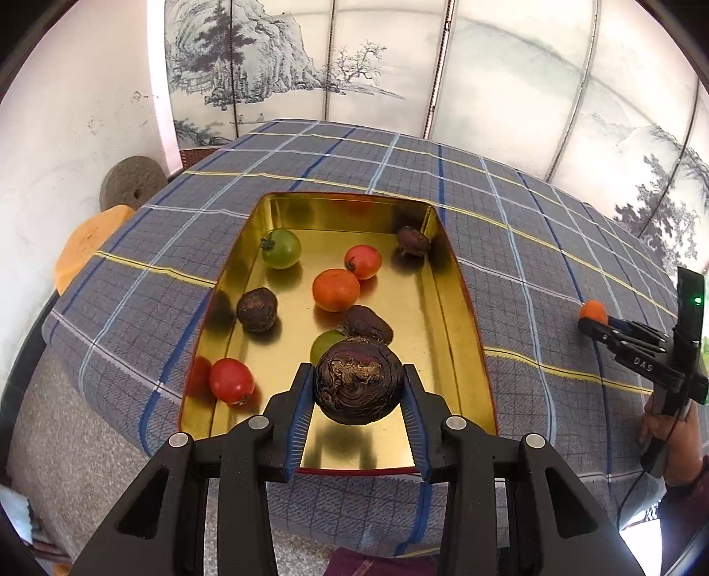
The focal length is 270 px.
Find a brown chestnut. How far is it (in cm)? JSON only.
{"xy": [368, 324], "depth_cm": 18.2}
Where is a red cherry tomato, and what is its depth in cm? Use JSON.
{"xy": [231, 381], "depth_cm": 15.1}
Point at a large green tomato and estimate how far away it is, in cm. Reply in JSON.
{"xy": [282, 248], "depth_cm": 22.8}
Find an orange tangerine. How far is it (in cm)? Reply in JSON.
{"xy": [336, 289], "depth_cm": 20.3}
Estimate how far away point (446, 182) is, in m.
0.408
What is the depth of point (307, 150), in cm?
44.7
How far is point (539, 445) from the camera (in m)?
0.059
